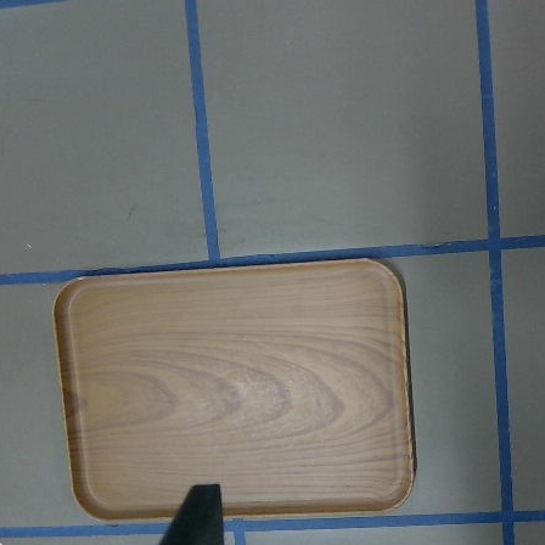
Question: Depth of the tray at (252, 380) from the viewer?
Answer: 506 mm

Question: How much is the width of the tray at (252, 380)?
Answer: 313 mm

